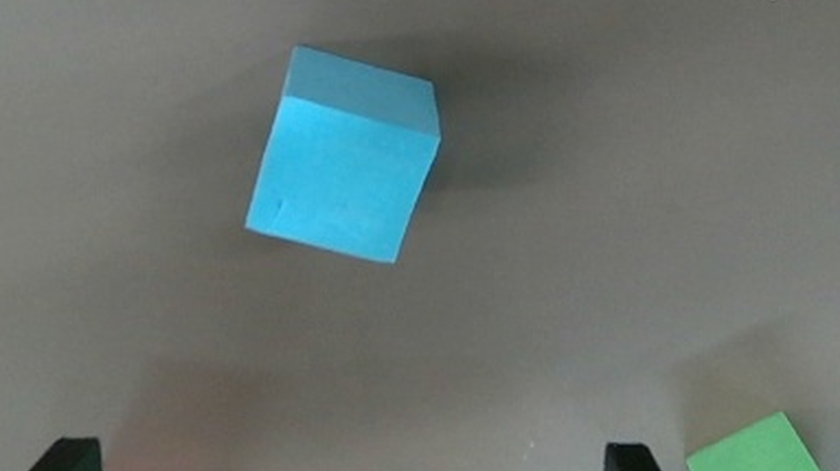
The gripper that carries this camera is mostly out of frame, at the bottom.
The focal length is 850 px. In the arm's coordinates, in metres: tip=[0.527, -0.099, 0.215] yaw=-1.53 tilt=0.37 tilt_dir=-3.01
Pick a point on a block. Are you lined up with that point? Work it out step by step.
Block: pixel (343, 156)
Where the gripper would land: (364, 101)
Offset right in the picture ≈ -0.009 m
Offset up in the picture ≈ -0.017 m
Picture right, in the arm's axes = (cos(yaw), sin(yaw)) = (cos(-1.53), sin(-1.53)) = (0.041, -0.999)
Picture up, in the arm's axes = (-sin(yaw), cos(yaw)) = (0.999, 0.041)
Move = offset right × picture right + offset up × picture up = -0.009 × (0.041, -0.999) + (-0.017) × (0.999, 0.041) = (-0.017, 0.008) m
New position = tip + move = (0.527, -0.099) + (-0.017, 0.008) = (0.510, -0.091) m
Length of the move = √((-0.017)² + 0.008²) = 0.019 m
Lined up (within 0.02 m)? 0.019 < 0.02, so yes
